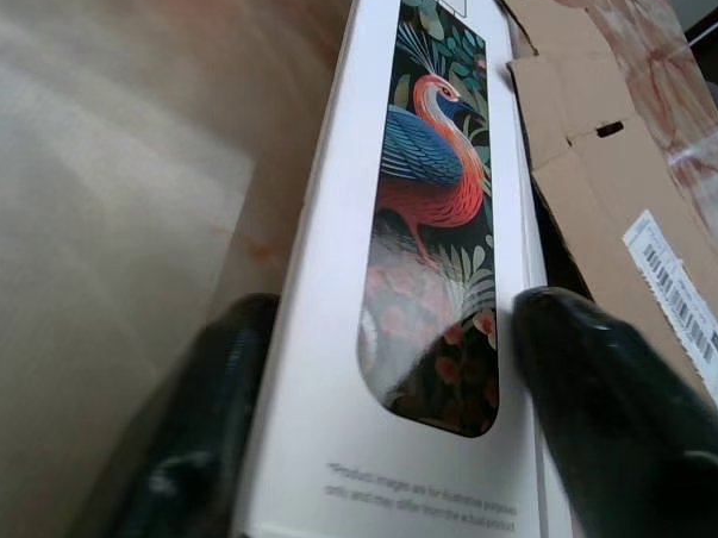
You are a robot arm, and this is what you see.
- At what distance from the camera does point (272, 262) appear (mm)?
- It's 111 mm away.
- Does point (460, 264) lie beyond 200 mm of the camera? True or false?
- false
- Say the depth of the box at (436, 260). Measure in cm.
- 10.0 cm.
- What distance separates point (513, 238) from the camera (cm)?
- It's about 12.1 cm away.
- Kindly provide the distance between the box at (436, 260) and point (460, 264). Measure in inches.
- Estimated: 0.3 in.
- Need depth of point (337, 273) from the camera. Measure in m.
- I'd estimate 0.084 m.
